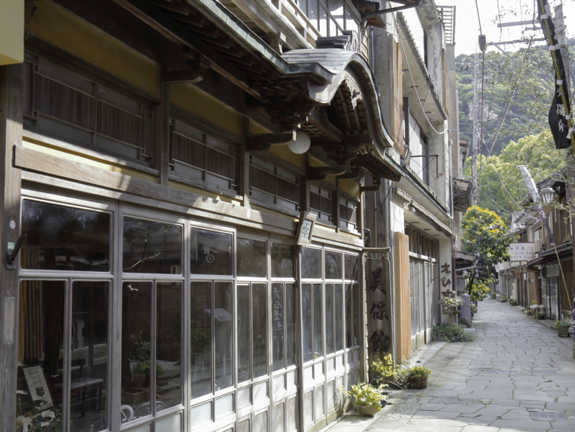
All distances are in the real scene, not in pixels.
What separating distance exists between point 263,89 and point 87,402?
3.75 metres

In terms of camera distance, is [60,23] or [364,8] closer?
[60,23]

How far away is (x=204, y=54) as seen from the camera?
6.09 metres

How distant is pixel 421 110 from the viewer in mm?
24985

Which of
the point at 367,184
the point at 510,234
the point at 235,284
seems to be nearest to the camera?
the point at 235,284

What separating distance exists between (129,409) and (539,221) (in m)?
45.3

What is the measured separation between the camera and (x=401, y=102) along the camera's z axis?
52.3 feet

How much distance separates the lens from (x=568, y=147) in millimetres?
10129

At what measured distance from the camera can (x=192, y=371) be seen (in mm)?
6771

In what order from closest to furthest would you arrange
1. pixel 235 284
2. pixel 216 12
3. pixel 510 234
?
pixel 216 12, pixel 235 284, pixel 510 234

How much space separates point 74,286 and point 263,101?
336 centimetres

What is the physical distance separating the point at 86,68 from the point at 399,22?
1540 cm

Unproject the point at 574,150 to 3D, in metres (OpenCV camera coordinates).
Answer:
(3.54, -0.80, 7.77)

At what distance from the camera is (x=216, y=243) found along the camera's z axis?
738 centimetres

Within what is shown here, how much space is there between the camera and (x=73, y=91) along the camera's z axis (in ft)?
16.9

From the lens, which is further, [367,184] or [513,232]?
[513,232]

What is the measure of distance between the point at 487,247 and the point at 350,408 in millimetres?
26677

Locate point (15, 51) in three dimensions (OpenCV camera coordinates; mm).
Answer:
(-1685, -1018, 4078)

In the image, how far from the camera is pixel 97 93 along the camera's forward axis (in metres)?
5.46

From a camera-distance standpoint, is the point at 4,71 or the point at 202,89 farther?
the point at 202,89

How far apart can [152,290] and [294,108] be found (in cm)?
277

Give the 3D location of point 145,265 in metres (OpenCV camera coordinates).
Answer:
(-1.29, 0.45, 5.94)

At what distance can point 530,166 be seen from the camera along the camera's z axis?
35507mm
